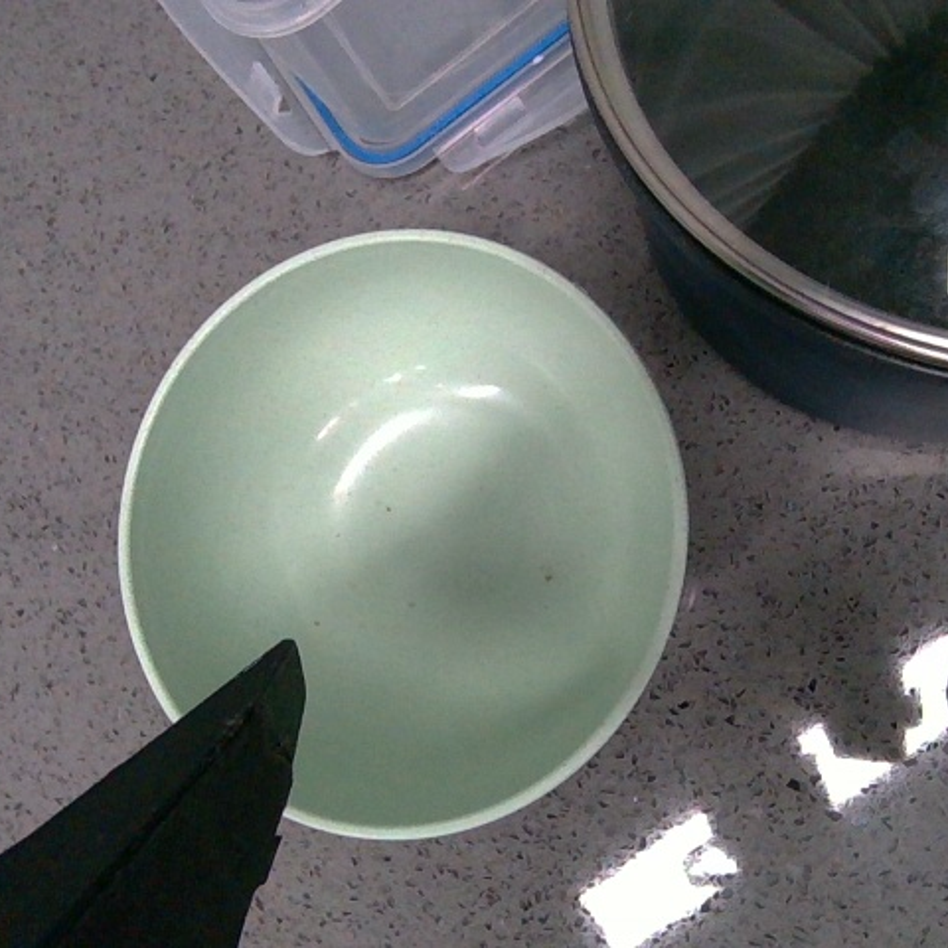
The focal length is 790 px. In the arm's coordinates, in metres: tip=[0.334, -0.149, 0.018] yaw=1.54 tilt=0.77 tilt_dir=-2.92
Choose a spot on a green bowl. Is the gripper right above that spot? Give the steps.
Green bowl: at (405, 459)
Where the gripper would land: (650, 658)
Offset right in the image ≈ -0.076 m
Offset up in the image ≈ 0.056 m
Image right, in the arm's axes = (cos(yaw), sin(yaw)) = (cos(1.54), sin(1.54)) = (0.031, 1.000)
Image up, in the arm's axes = (-sin(yaw), cos(yaw)) = (-1.000, 0.031)
Move = offset right × image right + offset up × image up = -0.076 × (0.031, 1.000) + 0.056 × (-1.000, 0.031) = (-0.058, -0.074) m
Goal = tip + move = (0.334, -0.149) + (-0.058, -0.074) = (0.276, -0.223) m
Length of the move = √((-0.058)² + (-0.074)²) = 0.094 m
Lined up (within 0.02 m)? 0.094 ≥ 0.02, so no
